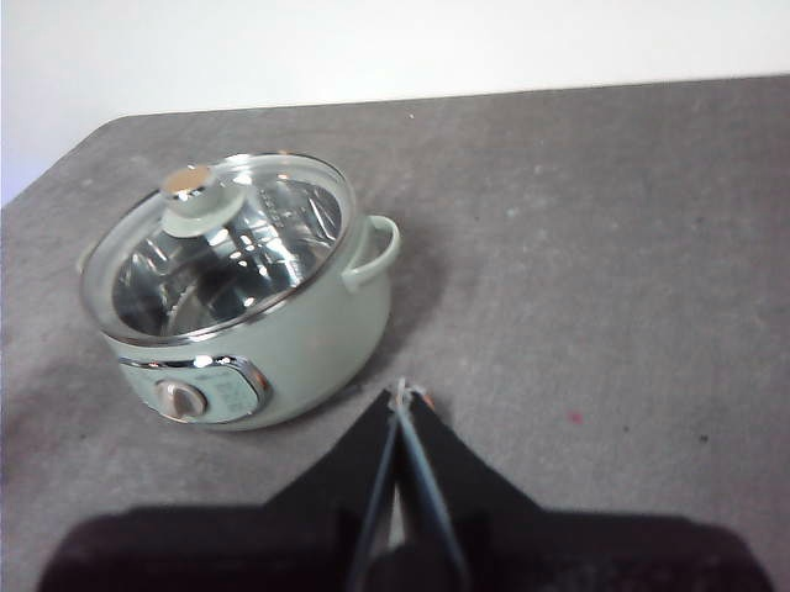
Input: Looking down the gripper's axis, how far ahead of the tips is the pot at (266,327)? (Unit: centimetres) Roughly is fine. Answer in a sentence.
Output: The pot is 25 cm ahead.
Input: What lateral offset do the fingertips have to make up to be aligned with the pot? (Unit: centimetres) Roughly is fine. Answer in a sentence.
Output: I'd say 10 cm to the left.
